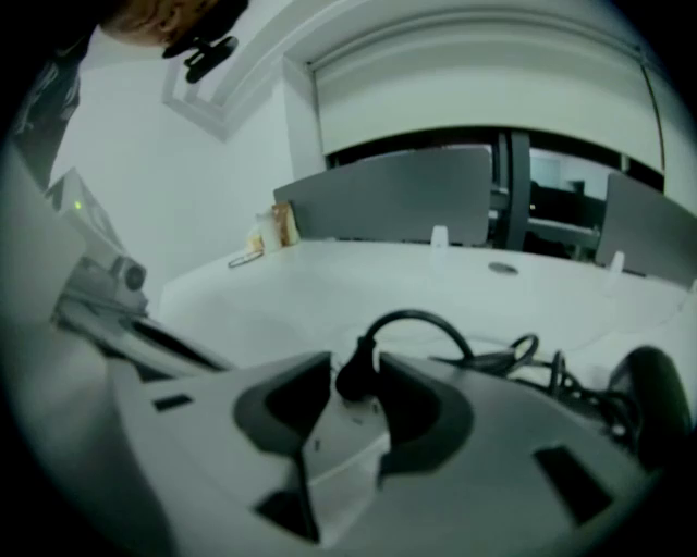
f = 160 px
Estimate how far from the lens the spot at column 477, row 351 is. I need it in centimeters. 13.5 cm
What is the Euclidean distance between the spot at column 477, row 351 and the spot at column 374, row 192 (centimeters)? 44.7 cm
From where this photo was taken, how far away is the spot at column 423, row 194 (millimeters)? 376 mm
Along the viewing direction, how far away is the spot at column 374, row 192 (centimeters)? 44.3 cm
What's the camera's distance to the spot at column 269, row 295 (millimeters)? 301 mm
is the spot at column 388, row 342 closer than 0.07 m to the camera no
